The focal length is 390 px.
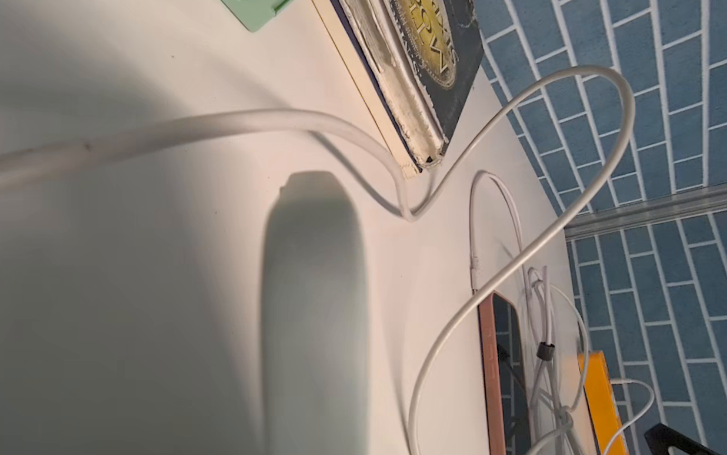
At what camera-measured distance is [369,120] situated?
250 millimetres

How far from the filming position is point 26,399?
7.9 cm

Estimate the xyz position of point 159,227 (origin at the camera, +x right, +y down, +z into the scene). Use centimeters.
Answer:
(-6.4, 0.0, 11.6)

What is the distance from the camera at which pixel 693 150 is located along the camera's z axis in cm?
67.5

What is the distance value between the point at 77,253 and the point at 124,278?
14 millimetres

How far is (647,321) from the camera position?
2.434ft

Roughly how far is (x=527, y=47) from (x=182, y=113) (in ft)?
1.665

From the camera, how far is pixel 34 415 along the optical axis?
80 millimetres

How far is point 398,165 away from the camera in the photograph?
0.259 meters

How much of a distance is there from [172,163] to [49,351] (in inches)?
2.51

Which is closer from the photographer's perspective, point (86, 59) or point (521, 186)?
point (86, 59)

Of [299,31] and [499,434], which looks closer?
[299,31]

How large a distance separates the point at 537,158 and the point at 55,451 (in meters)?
0.731

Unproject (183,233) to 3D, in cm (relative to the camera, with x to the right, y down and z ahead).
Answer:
(-6.0, 0.2, 12.3)

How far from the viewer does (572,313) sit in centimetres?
72.6

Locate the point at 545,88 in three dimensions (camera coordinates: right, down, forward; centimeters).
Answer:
(24.2, -17.5, 58.7)

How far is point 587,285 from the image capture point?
814 mm

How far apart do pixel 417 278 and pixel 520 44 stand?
39.6 cm

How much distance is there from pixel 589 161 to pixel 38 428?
0.775 metres

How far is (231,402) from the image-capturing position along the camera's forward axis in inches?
4.87

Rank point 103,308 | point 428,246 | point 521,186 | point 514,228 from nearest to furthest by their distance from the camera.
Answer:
point 103,308
point 428,246
point 514,228
point 521,186

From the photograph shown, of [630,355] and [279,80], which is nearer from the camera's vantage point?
[279,80]

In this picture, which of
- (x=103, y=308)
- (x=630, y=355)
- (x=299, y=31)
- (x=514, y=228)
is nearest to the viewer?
(x=103, y=308)
